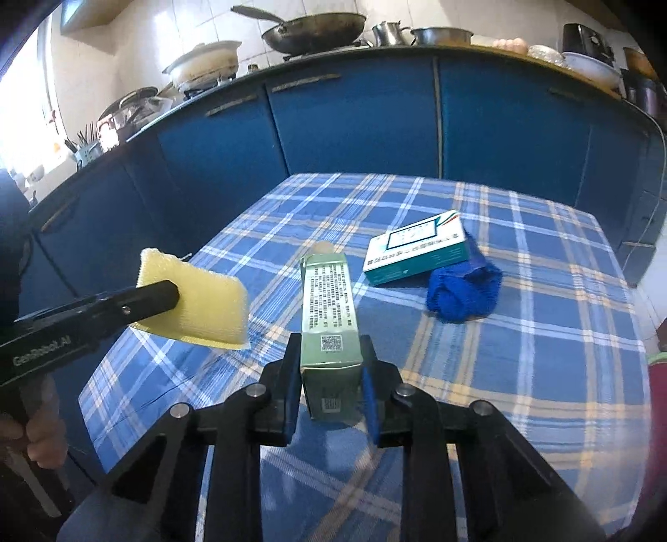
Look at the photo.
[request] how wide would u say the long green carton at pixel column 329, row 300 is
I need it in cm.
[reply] About 2.5 centimeters.
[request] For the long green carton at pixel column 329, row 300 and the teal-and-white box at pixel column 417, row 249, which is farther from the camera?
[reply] The teal-and-white box.
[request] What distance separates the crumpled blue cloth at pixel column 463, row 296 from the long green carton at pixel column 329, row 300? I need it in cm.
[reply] Looks like 10.9 centimeters.
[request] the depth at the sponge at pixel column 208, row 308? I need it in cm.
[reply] Around 15.3 centimeters.
